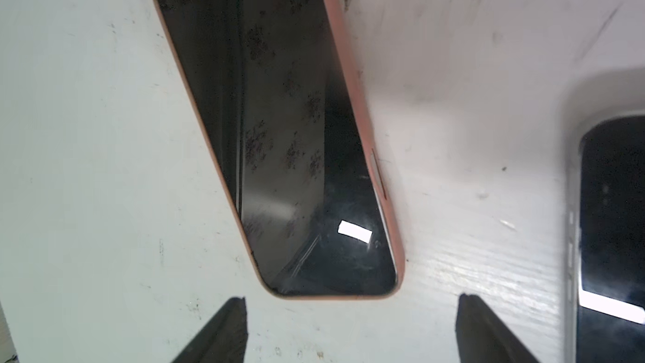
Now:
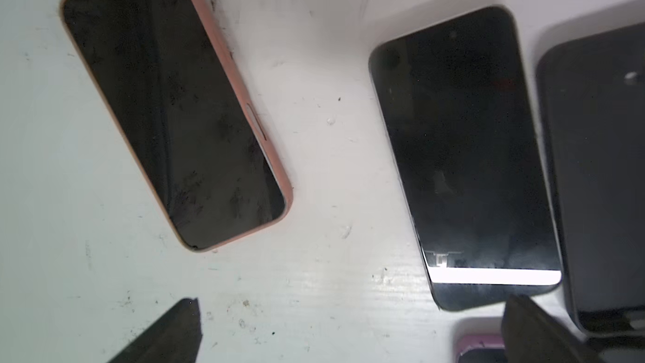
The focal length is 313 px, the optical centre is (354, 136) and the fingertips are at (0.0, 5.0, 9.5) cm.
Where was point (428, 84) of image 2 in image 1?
out of view
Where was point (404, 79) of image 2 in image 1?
[638, 179]
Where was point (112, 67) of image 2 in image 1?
[198, 56]
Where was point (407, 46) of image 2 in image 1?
out of view
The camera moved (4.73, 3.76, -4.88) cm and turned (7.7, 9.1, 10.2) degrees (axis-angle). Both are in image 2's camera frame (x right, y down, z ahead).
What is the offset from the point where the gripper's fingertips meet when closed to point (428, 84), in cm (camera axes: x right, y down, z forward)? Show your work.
Same point in image 1: out of view, so can't triangulate
Depth ≈ 15.4 cm
Right of the camera ≈ 3.6 cm
Down from the camera ≈ -2.4 cm
Offset = (right, down, depth) - fingertips = (3.6, -2.4, 15.4) - (0.0, 5.0, 9.5) = (3.6, -7.4, 5.9) cm
Is that point where the fingertips would close? no
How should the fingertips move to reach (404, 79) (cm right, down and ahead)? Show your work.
Same point in image 1: (638, 179)
Lens distortion: small
With the camera's turn undone = (638, 179) rotated by (-7.7, -9.1, -10.2) degrees = (568, 173)
Disparity in x = 568 - 404 = 164 px
Pixels from centre = 568 - 354 = 214 px
Depth = (focal length · move right - pixels from centre · move ahead) / disparity = (313 · 4.73 - 214 · (-4.88)) / 164 = (1480.49 - (-1044.32)) / 164 = 2524.81 / 164 = 15.4 cm
Right of the camera = (x - centre x) · depth / focal length = (404 - 354) · 15.4 / 313 = 2.5 cm
Down from the camera = (y - centre y) · depth / focal length = (79 - 136) · 15.4 / 313 = -2.8 cm
Offset = (right, down, depth) - fingertips = (2.5, -2.8, 15.4) - (0.0, 5.0, 9.5) = (2.5, -7.8, 5.9) cm
Is that point where the fingertips would close? no
